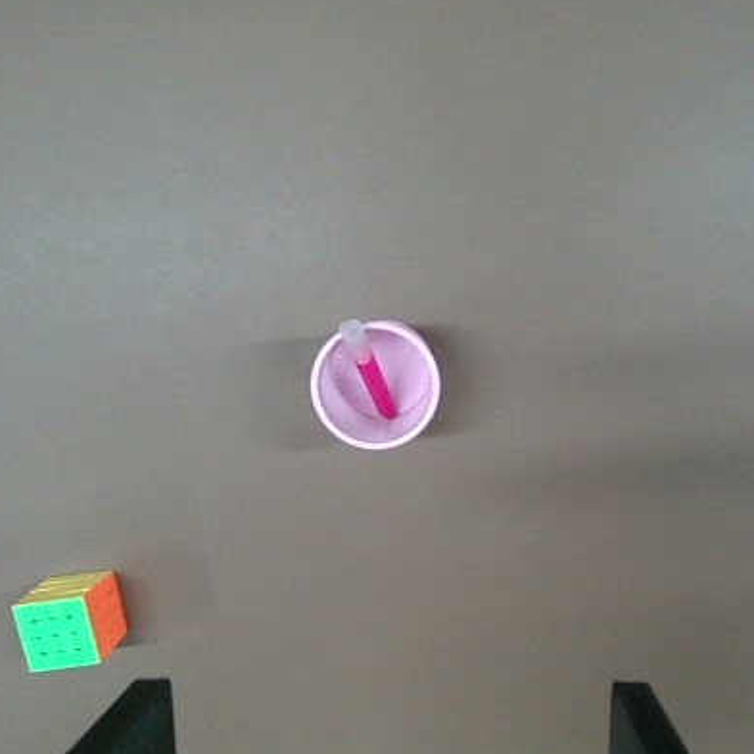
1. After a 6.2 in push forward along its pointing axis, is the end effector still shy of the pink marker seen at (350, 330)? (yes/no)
Yes.
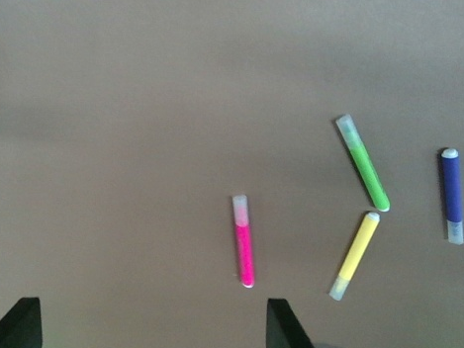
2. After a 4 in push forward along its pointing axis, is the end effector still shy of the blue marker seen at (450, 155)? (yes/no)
Yes.
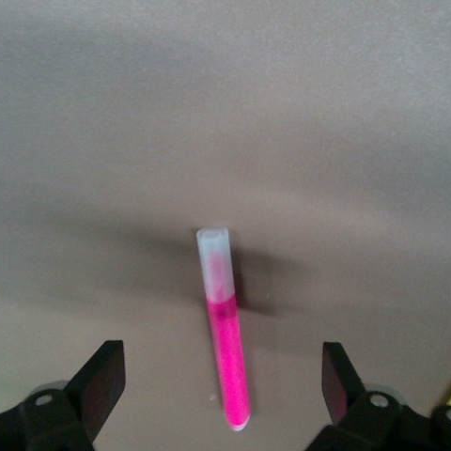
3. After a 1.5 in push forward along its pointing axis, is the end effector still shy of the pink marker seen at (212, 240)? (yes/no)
No.
